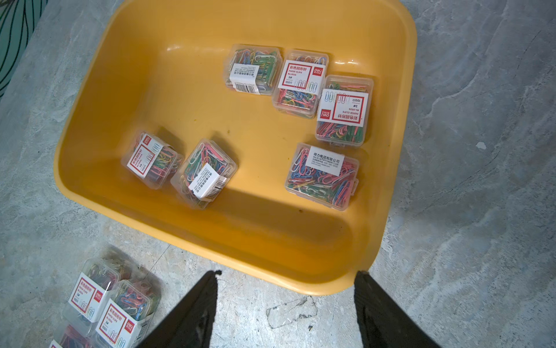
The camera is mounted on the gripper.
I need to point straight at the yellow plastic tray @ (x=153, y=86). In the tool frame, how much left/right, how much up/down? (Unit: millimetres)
201 millimetres left, 64 millimetres up
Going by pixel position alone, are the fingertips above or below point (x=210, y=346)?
above
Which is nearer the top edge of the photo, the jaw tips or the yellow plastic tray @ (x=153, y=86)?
the yellow plastic tray @ (x=153, y=86)
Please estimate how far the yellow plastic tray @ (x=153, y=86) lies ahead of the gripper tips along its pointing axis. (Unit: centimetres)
about 25.8 centimetres
